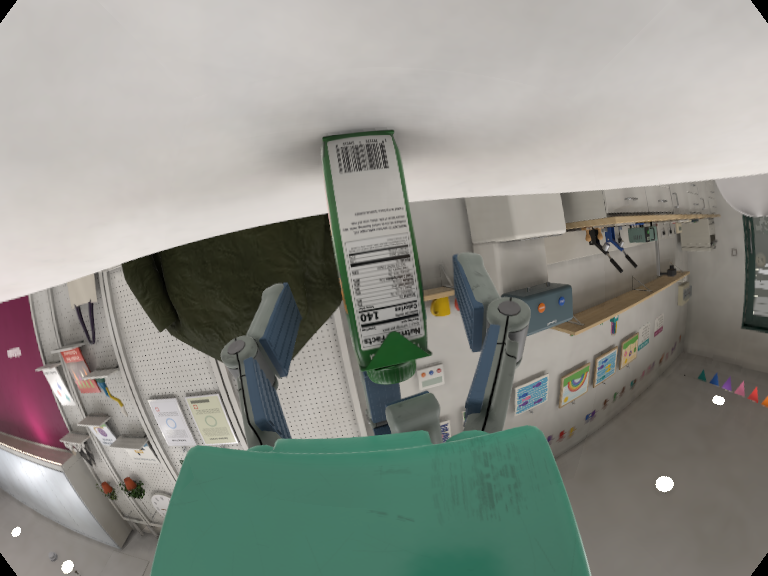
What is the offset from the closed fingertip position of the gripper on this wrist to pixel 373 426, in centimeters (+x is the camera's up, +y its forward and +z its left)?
(-9.2, 5.4, 0.2)

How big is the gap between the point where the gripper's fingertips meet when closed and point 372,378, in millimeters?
43

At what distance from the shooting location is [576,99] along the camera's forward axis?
0.274ft

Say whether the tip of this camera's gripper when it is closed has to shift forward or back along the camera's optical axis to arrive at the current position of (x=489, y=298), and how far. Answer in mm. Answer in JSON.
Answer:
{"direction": "back", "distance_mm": 35}

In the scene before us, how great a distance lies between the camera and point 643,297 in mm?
1464

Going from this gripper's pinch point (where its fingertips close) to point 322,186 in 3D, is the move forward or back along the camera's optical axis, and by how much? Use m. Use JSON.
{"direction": "forward", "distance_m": 0.065}

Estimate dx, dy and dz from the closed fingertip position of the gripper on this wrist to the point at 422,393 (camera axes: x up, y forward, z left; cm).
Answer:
(-4.6, 0.1, -2.4)

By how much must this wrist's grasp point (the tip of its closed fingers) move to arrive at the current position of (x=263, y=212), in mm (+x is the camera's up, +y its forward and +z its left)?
(72, 103, 102)

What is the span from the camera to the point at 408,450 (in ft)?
0.133

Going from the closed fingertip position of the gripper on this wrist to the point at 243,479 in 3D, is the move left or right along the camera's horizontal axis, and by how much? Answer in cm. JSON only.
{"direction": "left", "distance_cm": 1.9}

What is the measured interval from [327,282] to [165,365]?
42.54 inches

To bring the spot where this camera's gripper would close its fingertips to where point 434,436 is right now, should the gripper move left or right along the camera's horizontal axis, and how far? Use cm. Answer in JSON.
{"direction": "right", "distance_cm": 2.9}

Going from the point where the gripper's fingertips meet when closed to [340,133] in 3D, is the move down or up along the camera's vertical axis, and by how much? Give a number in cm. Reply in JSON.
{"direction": "up", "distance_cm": 7.3}

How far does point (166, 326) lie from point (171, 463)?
1232 millimetres

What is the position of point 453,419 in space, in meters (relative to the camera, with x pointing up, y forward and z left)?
(-0.737, 1.426, -0.390)

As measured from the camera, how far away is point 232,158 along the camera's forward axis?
10.8cm

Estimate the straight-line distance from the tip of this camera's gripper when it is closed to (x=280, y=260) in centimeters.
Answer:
57.1

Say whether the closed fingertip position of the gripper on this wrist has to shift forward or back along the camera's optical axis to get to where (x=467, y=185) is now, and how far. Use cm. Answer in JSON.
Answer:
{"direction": "forward", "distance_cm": 13.5}

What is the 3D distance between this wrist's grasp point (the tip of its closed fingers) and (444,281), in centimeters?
124.9

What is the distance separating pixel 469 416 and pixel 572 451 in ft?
8.471
